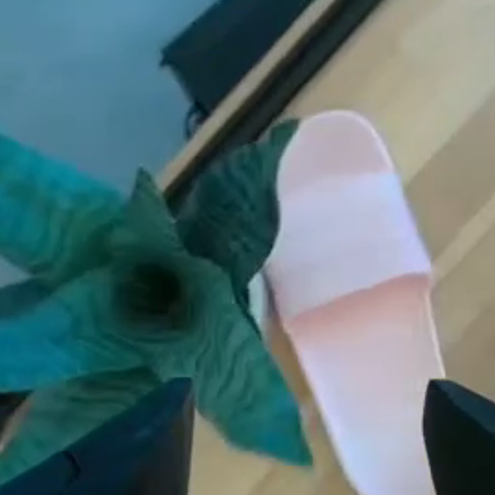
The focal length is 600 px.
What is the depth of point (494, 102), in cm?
40.1
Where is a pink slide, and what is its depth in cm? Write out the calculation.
Pixel: (350, 260)
Edge pixels: (290, 335), (430, 289)
Span in pixels = √((430 − 290)² + (335 − 289)²) = 147 px
Real span ≈ 9.1 cm
Depth = focal length × real span / span in pixels = 600 × 9.1 / 147 = 37.1 cm
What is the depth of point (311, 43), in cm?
41.0
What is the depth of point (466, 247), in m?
0.396
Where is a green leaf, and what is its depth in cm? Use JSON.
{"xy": [39, 210], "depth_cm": 23.9}
